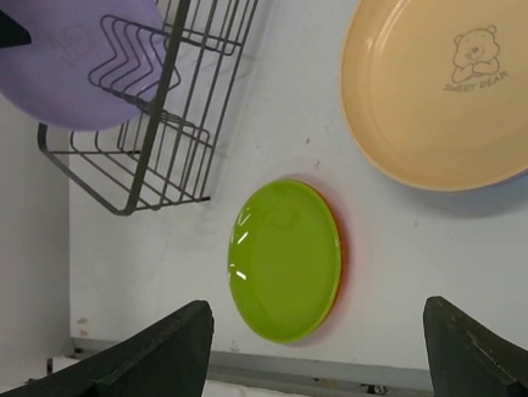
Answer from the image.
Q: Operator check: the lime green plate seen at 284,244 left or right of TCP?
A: left
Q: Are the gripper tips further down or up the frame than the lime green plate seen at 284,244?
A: down
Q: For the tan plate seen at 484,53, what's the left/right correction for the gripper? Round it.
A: right by 11 cm
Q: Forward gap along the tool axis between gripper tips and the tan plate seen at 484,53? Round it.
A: ~23 cm
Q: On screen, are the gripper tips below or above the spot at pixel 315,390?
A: above
